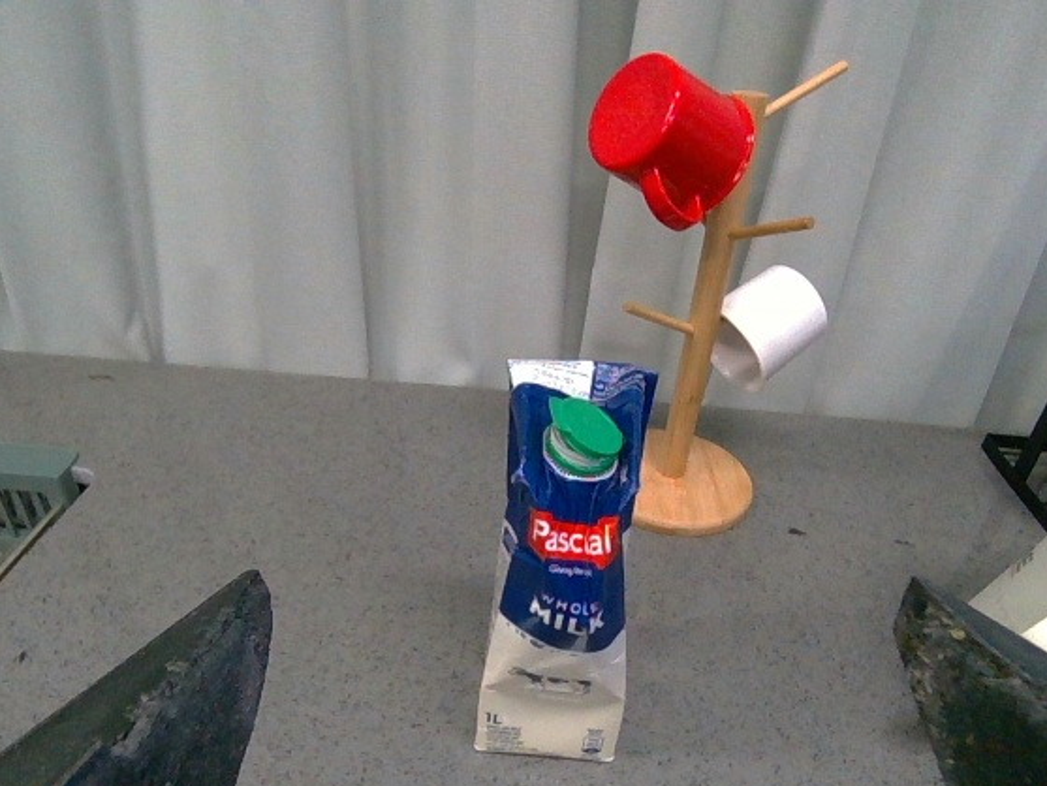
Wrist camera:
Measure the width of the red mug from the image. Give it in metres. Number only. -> 0.066
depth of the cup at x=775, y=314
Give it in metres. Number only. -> 0.518
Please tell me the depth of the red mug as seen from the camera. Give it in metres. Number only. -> 0.401
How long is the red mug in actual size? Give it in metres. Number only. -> 0.092
